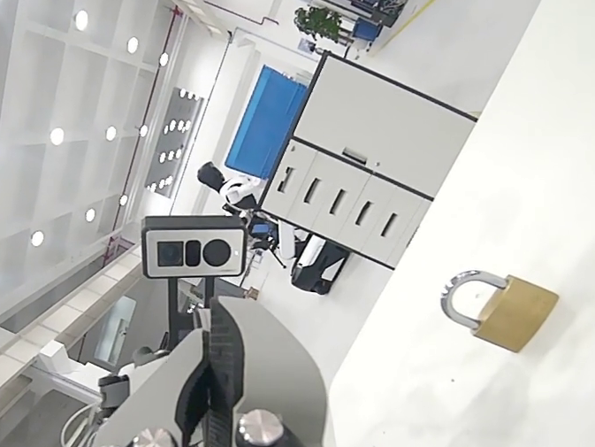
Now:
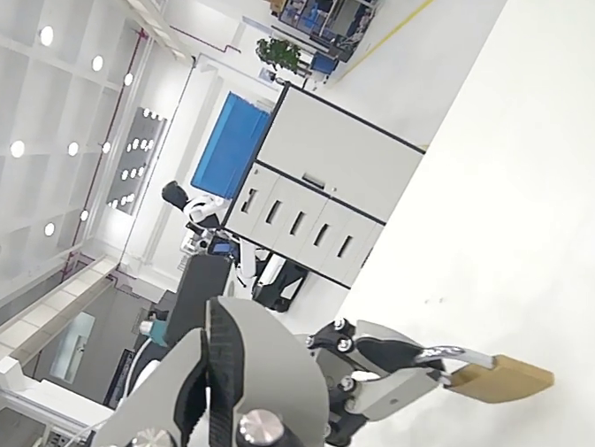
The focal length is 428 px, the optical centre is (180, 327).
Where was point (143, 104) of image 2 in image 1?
[179, 84]
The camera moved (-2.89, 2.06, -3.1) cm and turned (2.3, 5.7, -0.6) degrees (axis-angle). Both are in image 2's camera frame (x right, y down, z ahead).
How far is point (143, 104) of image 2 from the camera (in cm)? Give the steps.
In image 1: (179, 84)
Lens distortion: small
Corrected for the turn = (179, 84) rotated by (-2.3, -5.7, 0.6) degrees = (139, 105)
Disparity in x = 139 − 143 = -4 px, too small to triangulate
Depth by eye ≈ 710.5 cm
